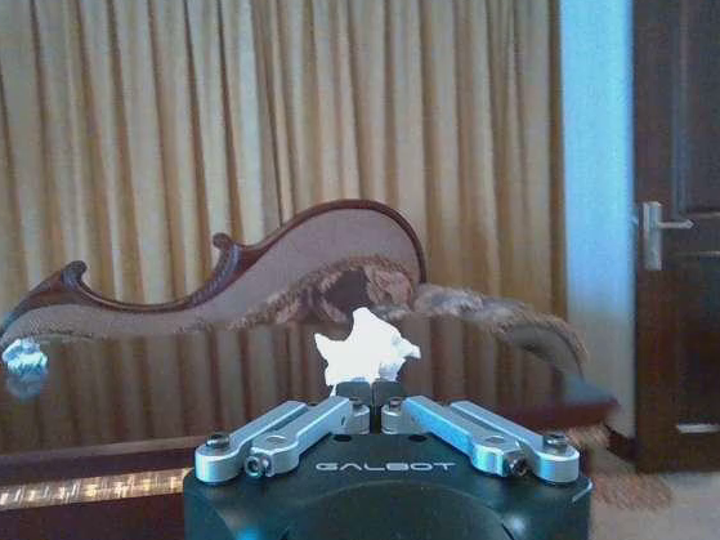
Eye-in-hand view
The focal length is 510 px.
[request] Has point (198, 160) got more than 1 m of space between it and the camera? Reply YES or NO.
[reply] YES
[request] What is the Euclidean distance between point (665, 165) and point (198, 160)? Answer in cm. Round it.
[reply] 197 cm
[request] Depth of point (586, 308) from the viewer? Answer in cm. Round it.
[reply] 220 cm
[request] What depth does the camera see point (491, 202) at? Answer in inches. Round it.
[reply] 104 in
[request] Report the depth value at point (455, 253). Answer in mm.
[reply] 2683 mm
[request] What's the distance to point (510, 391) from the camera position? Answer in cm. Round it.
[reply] 49 cm
